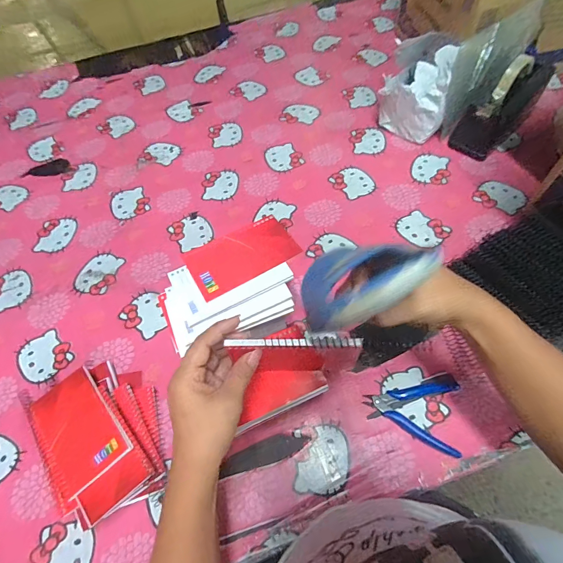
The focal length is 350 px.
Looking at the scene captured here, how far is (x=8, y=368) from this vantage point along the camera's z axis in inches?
20.48

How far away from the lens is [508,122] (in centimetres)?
67.5

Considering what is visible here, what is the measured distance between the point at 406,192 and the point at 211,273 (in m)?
0.414

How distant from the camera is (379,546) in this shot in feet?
0.837

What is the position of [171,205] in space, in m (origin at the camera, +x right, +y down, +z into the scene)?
(-0.210, -0.144, 0.664)

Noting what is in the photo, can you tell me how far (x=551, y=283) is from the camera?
452 millimetres

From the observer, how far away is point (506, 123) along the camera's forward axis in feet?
2.218

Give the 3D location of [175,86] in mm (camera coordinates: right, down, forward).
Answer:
(-262, -482, 869)

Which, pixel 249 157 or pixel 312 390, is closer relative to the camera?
pixel 312 390

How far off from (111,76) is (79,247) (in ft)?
1.827

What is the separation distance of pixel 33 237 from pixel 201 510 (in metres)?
0.610

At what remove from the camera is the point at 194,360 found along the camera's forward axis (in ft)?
0.992

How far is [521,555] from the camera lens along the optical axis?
0.172 metres

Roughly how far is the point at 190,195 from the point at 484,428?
23.90 inches

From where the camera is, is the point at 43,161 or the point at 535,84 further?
the point at 43,161

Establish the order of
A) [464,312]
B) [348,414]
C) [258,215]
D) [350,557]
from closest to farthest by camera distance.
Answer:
[350,557]
[464,312]
[348,414]
[258,215]

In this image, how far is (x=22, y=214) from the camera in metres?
0.686

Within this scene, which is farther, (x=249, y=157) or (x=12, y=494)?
(x=249, y=157)

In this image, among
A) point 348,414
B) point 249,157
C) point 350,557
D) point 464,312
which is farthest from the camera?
point 249,157

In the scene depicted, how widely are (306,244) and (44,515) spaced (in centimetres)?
51.1

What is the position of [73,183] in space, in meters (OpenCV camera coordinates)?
(-0.428, -0.202, 0.717)

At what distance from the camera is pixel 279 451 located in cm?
42.9

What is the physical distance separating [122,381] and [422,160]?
0.655m
